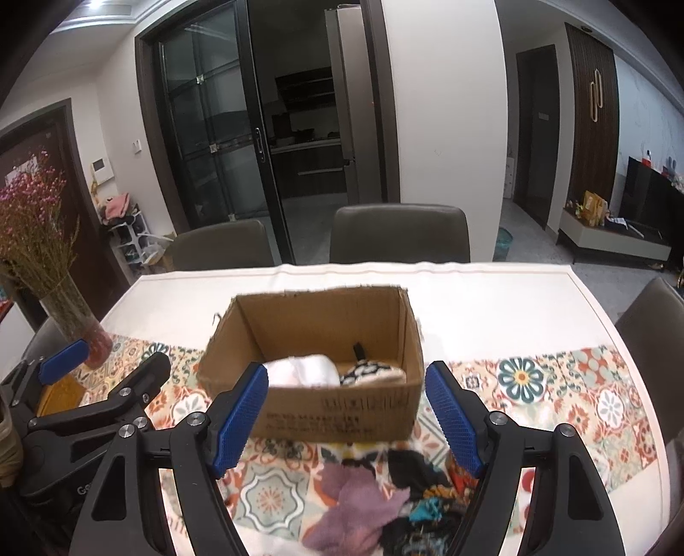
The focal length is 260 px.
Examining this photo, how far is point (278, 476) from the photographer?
28.3cm

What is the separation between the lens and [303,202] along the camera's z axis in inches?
132.30

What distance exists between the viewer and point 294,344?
1.307 ft

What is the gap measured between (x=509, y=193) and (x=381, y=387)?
381.6 cm

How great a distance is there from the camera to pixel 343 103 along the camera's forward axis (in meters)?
1.239

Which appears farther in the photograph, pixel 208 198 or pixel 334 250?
pixel 208 198

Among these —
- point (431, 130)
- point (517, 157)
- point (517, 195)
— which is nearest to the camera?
point (431, 130)

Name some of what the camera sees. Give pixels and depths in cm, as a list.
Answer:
- white cloth (301, 371): 31.4 cm
- cardboard box (342, 410): 24.3 cm

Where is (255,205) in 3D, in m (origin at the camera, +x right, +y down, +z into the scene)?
(-0.598, -0.588, 1.609)

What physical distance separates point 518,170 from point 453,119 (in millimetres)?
2534

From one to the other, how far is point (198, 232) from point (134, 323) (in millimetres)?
348

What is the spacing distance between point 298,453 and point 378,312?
0.742 ft

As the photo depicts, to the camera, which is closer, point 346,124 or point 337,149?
point 346,124

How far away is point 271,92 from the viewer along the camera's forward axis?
2595mm

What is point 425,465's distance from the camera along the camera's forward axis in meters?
0.266

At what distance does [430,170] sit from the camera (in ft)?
3.964

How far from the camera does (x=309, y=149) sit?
299.3cm

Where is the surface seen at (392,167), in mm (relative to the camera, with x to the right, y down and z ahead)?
(237, -653, 1231)
